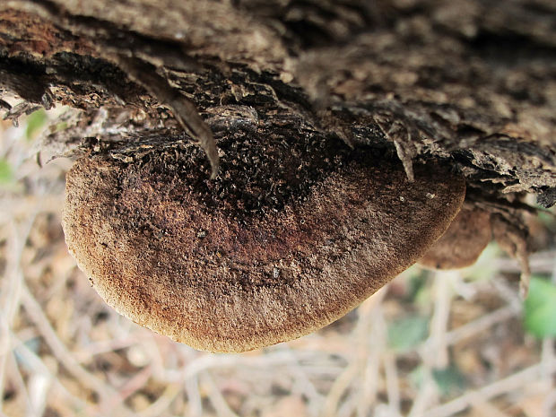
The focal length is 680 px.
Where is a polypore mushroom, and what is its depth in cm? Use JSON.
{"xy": [252, 237], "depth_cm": 16.4}
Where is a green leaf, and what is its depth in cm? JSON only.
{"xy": [407, 333], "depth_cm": 28.6}
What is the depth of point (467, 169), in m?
0.167
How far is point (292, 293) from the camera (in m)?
0.162
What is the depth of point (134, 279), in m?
0.164
